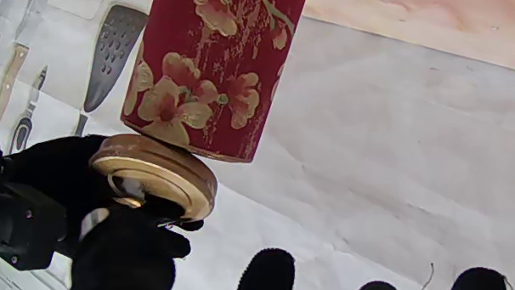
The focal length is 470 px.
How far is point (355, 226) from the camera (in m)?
0.524
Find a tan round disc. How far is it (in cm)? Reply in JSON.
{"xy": [175, 178], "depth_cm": 30.4}
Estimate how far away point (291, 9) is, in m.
0.308
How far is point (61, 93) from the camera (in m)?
0.702
